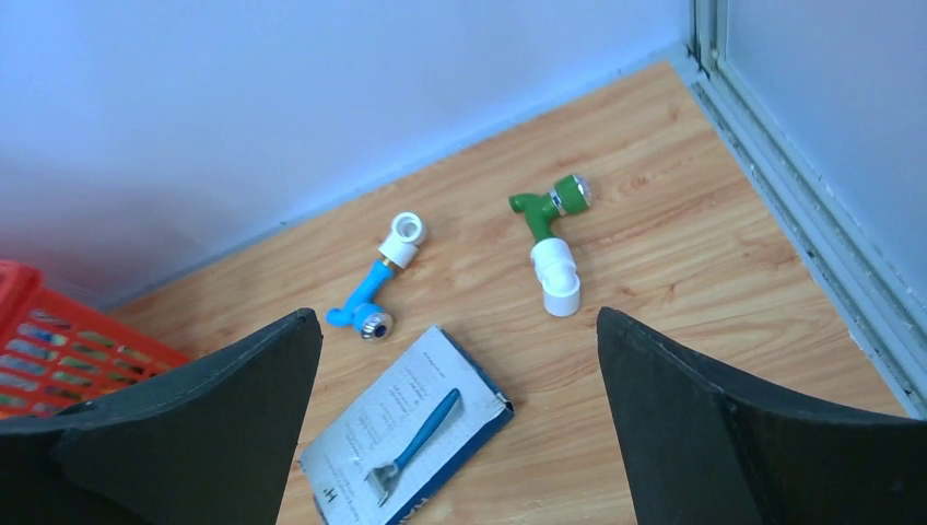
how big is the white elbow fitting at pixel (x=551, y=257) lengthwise 7.4 centimetres
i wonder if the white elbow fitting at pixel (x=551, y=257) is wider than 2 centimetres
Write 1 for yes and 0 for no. 1
